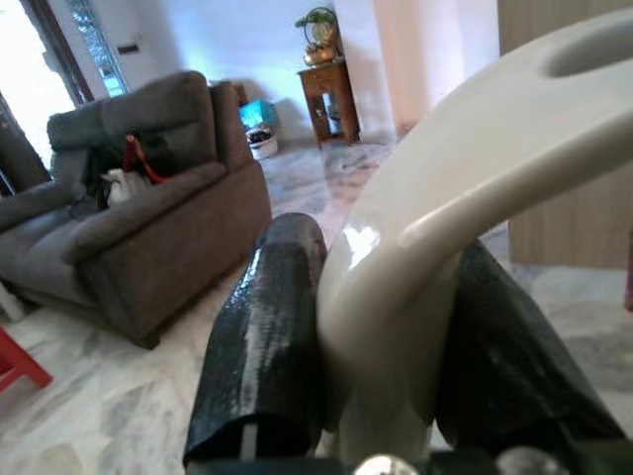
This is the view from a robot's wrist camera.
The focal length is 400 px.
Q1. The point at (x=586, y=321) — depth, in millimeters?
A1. 1003 mm.

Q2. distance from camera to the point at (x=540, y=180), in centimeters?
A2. 6.3 cm.

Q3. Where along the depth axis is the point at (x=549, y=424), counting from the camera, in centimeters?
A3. 6.7 cm.

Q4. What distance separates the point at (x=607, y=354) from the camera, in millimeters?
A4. 912 mm.

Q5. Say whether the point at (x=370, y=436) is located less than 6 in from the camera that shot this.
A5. Yes.

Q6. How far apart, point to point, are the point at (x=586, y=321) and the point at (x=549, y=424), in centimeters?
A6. 115.8 cm.

